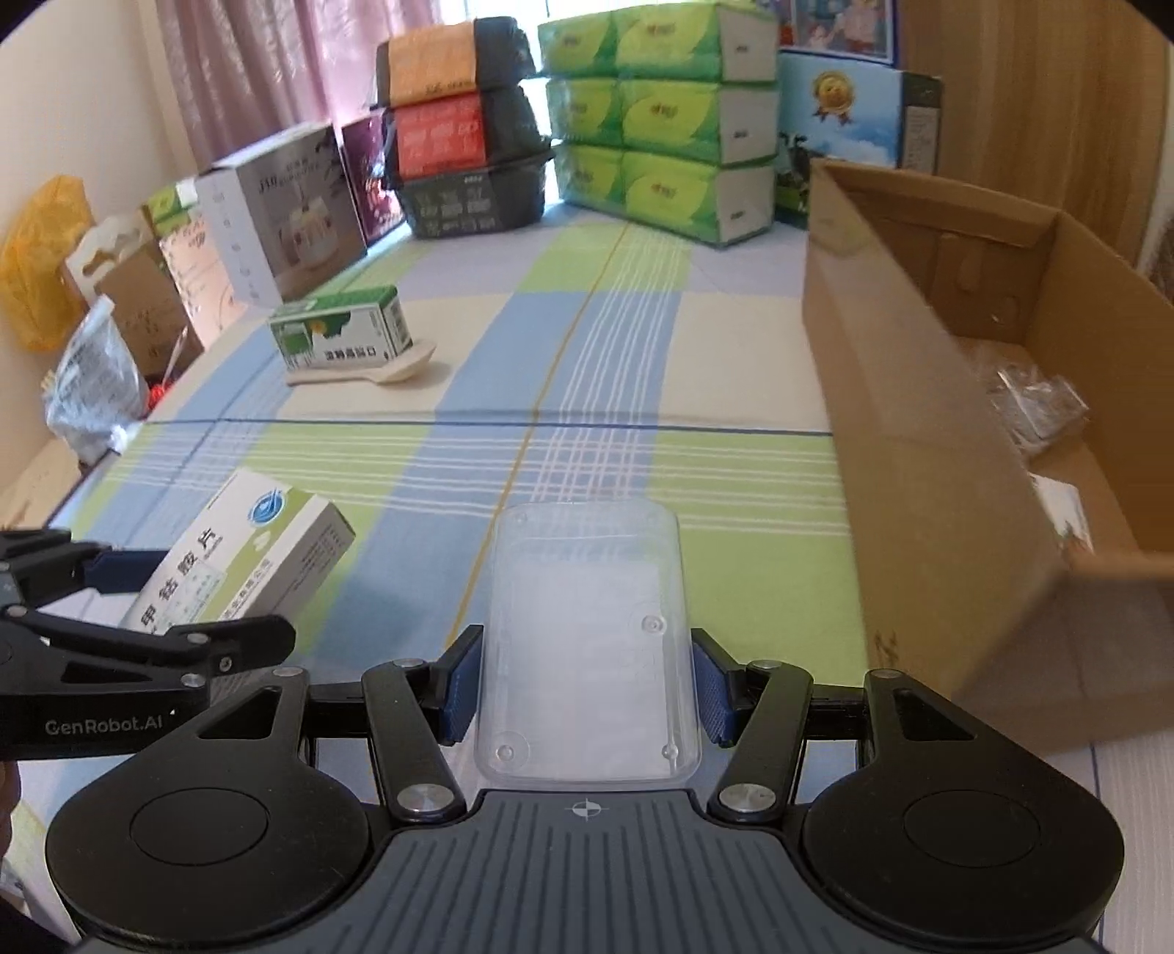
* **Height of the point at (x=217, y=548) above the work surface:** 7.6 cm
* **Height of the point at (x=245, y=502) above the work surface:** 7.7 cm
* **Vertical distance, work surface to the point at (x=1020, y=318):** 3.2 cm
